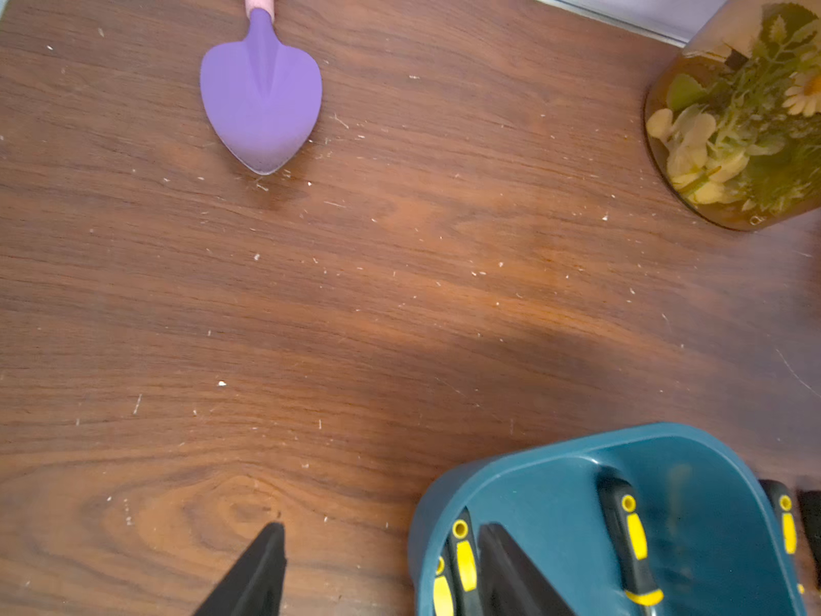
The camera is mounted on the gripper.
fingertip-to-purple trowel lateral offset: left: 7.5 centimetres
wrist cam up-down from the gripper axis to the purple trowel: up: 12.4 centimetres
fingertip plane to the purple trowel: 20.2 centimetres
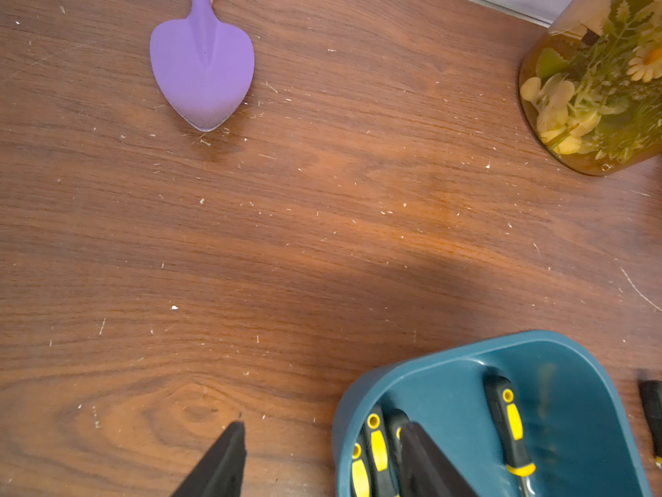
fingertip-to-purple trowel lateral offset: left: 8.9 centimetres
wrist cam up-down from the gripper axis to the purple trowel: up: 13.0 centimetres
fingertip plane to the purple trowel: 19.5 centimetres
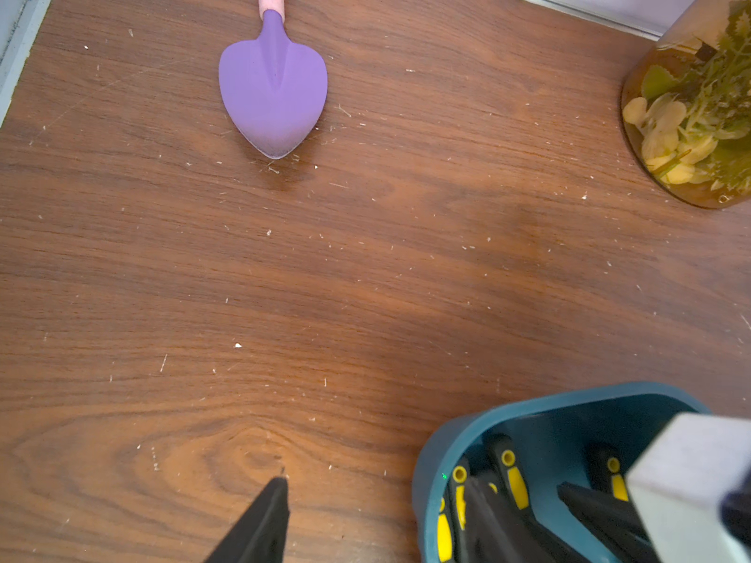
fingertip-to-purple trowel lateral offset: left: 7.0 centimetres
wrist cam up-down from the gripper axis to the amber jar at <720, 104>: up: 10.5 centimetres
fingertip plane to the amber jar at <720, 104>: 18.9 centimetres
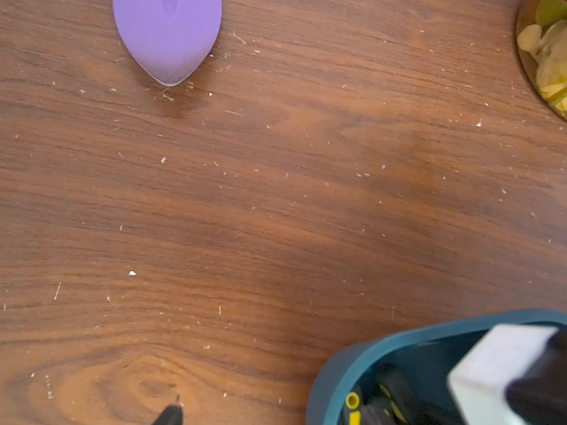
fingertip-to-purple trowel lateral offset: left: 6.9 centimetres
wrist cam up-down from the gripper axis to the purple trowel: up: 11.9 centimetres
fingertip plane to the purple trowel: 20.1 centimetres
